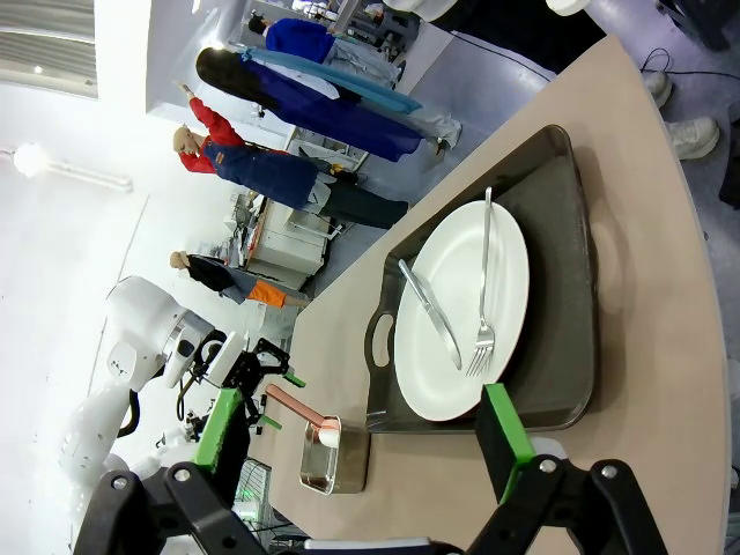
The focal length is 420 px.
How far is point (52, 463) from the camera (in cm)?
358.6
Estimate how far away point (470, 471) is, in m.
0.399
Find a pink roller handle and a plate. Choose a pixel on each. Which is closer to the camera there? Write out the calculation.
Pink roller handle: pixel (286, 399), depth ≈ 64.0 cm
Plate: pixel (437, 390), depth ≈ 46.8 cm
Depths: 46.8 < 64.0
Closer: plate
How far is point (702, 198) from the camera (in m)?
0.900
